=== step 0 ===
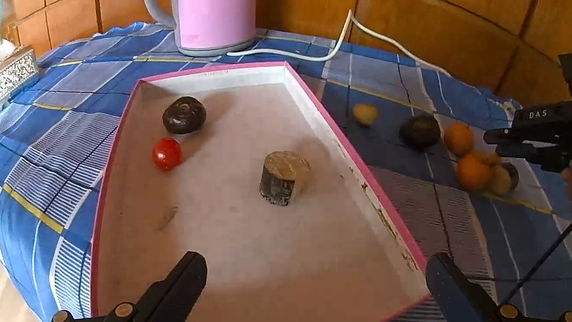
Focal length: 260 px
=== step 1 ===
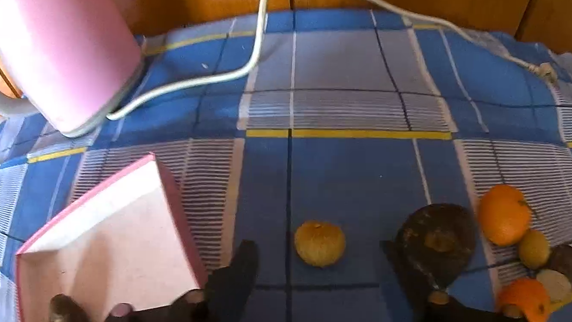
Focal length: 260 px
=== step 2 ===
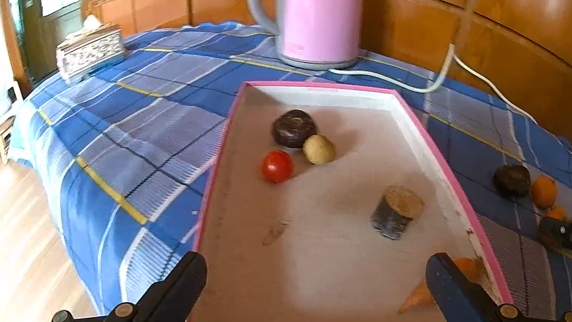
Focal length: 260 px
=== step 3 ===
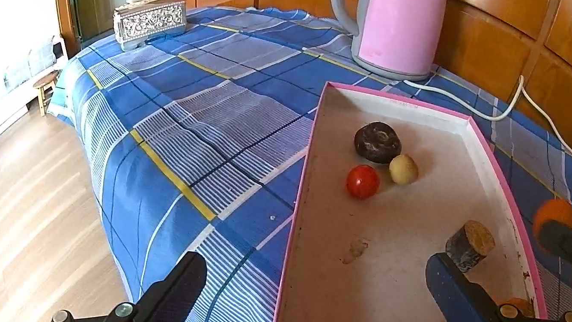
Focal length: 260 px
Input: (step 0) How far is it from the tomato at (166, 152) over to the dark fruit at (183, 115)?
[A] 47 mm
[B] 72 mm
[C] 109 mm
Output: A
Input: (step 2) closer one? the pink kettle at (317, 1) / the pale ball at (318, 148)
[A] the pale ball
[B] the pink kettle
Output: A
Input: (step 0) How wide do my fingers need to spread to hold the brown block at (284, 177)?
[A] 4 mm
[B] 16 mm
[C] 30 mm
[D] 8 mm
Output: C
